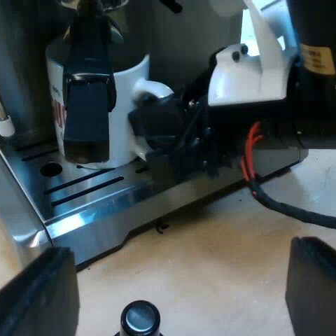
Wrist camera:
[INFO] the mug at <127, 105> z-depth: 13in
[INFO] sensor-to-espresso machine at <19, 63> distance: 14in
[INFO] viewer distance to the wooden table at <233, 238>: 16in
